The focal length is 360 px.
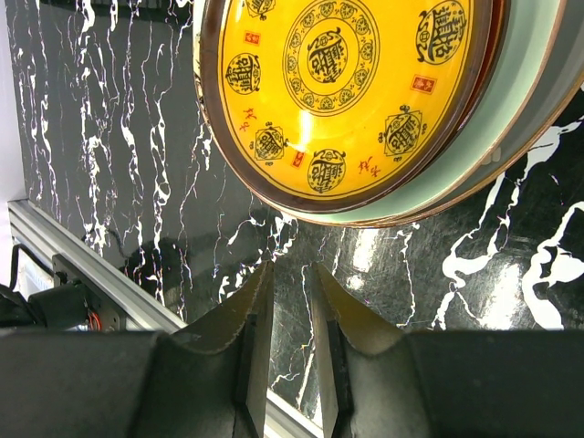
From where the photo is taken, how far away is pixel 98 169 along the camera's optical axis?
0.434 metres

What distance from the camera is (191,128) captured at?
317 mm

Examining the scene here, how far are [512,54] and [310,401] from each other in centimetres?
27.6

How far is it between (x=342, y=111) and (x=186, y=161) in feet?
0.657

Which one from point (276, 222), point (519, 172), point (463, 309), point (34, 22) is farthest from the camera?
point (34, 22)

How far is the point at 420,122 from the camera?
147 mm

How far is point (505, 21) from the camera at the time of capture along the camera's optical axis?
0.411ft

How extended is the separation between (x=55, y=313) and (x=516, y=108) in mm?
550

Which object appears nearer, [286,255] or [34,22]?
[286,255]

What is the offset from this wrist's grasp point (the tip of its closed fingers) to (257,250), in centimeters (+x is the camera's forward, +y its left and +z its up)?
(14.8, 3.0, -0.4)

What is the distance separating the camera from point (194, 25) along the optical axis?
22.3 cm

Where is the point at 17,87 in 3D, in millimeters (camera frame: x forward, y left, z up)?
(532, 418, 204)

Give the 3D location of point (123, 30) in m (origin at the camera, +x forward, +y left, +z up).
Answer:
(0.349, 0.170, 0.190)

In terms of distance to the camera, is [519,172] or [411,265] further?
[411,265]

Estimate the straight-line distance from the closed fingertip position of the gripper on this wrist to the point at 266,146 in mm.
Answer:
84

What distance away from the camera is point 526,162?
0.174 meters

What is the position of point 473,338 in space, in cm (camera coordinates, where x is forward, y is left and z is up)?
(3.4, -1.7, -1.1)

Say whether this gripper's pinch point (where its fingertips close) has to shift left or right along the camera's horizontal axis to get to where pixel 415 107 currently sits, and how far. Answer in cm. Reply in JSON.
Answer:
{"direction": "right", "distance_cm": 5.2}

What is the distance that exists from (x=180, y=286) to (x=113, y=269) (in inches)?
5.65

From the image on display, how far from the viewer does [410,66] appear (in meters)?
0.148

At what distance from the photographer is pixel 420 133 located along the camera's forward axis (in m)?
0.146

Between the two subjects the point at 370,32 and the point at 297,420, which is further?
the point at 297,420

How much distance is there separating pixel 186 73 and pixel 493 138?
258 mm

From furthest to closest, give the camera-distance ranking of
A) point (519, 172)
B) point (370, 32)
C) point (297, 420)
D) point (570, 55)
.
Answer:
1. point (297, 420)
2. point (519, 172)
3. point (370, 32)
4. point (570, 55)

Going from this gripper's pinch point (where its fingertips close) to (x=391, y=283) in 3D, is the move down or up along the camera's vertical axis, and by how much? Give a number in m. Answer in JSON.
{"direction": "down", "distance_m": 0.020}

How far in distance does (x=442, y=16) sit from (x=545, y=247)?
12.1 centimetres

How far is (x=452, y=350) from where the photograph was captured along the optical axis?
0.107 ft
